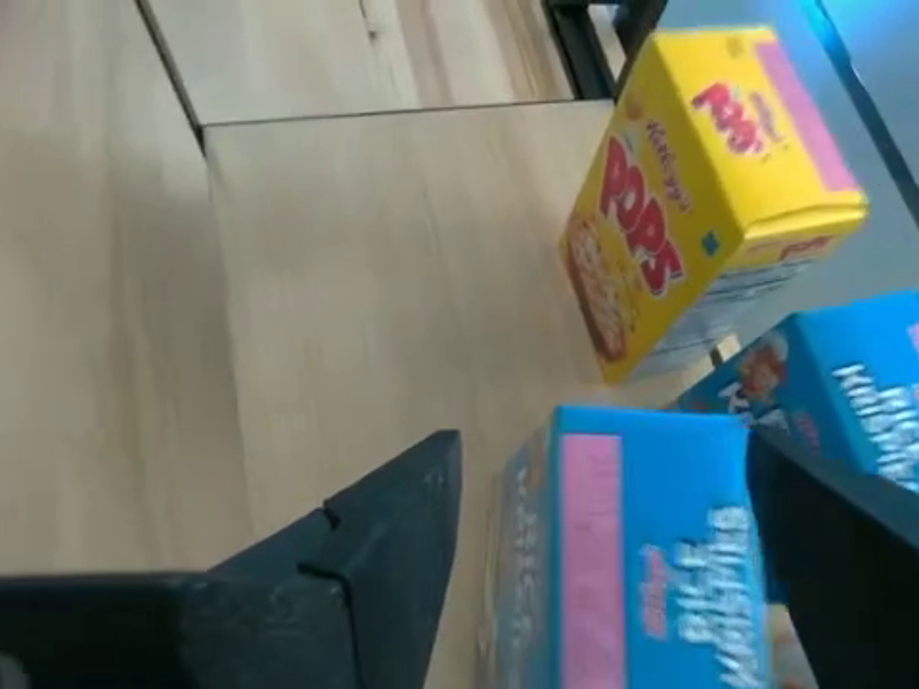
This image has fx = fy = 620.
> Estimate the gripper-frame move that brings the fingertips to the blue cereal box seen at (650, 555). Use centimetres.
right: 0.8, then down: 2.5, then forward: 0.3
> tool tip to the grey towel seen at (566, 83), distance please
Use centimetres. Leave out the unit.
grey towel not found
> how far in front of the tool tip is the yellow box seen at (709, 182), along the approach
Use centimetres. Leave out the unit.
7.8
